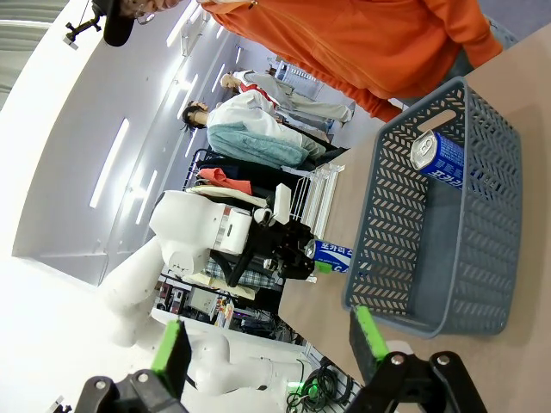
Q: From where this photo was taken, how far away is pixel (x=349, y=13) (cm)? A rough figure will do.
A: 51 centimeters
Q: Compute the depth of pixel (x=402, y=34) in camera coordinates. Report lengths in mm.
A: 528 millimeters
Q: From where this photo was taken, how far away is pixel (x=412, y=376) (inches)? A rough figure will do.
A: 3 inches
